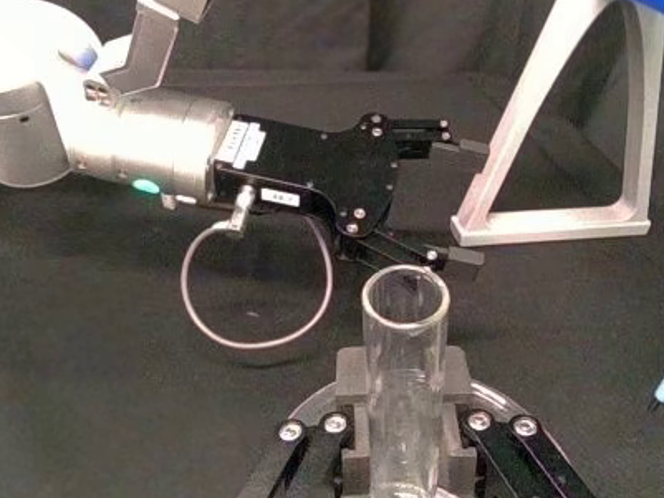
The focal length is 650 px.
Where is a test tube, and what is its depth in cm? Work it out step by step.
Pixel: (406, 298)
Edges: (368, 382), (442, 382)
Size in pixels = 442 − 368 = 74 px
True size ≈ 1.5 cm
Distance from the camera = focal length × true size / size in pixels = 650 × 1.5 / 74 = 13.2 cm
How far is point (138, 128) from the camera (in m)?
0.341
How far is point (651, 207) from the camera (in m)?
0.578
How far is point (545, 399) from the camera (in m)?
0.383
